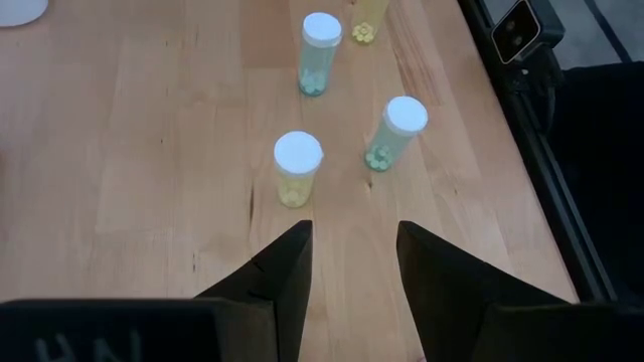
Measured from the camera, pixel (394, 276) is 230 mm away.
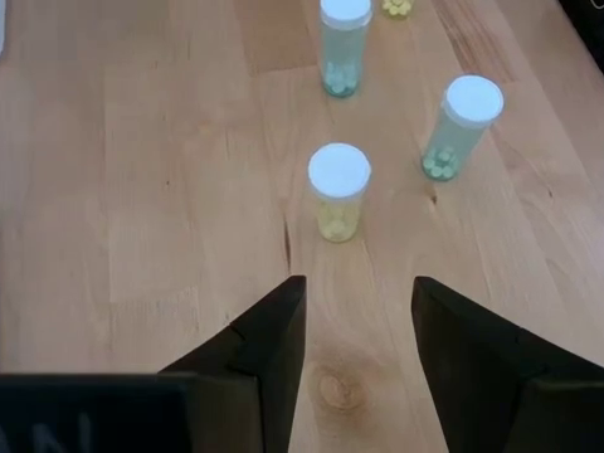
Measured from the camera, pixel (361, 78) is 282 mm away.
